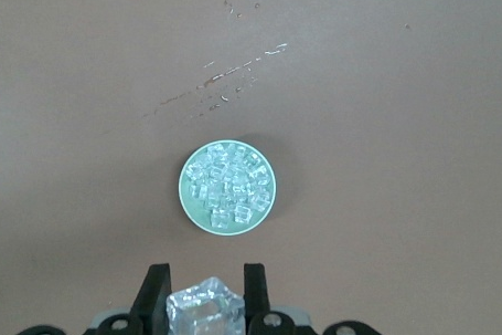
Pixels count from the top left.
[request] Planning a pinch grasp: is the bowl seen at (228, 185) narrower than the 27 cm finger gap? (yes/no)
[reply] Yes
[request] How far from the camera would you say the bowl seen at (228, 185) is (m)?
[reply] 0.61 m or so.
